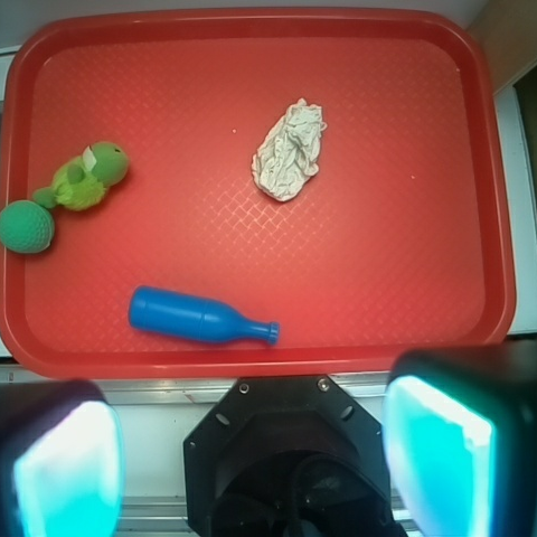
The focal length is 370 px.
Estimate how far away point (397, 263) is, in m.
0.302
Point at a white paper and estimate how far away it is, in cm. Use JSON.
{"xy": [291, 150], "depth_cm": 30.2}
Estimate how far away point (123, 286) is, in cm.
29.8
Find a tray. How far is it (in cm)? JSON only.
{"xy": [408, 245], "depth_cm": 30.4}
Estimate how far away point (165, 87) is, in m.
0.312
